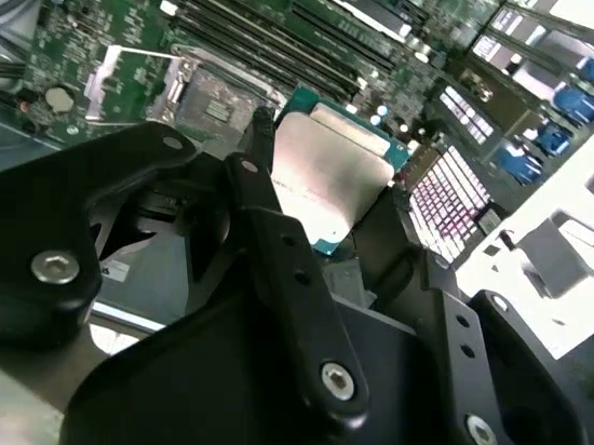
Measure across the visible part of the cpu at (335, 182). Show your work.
Real size ≈ 4.0 cm
Edge pixels: (274, 142), (371, 205)
Size in pixels = √((371 − 274)² + (205 − 142)²) = 116 px
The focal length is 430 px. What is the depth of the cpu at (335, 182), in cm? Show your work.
Distance from the camera = focal length × real size / size in pixels = 430 × 4.0 / 116 = 14.8 cm
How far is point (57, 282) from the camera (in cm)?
6.2
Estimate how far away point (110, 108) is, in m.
0.34
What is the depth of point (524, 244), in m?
0.35
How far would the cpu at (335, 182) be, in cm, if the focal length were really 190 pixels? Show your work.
Distance from the camera = focal length × real size / size in pixels = 190 × 4.0 / 116 = 6.6 cm
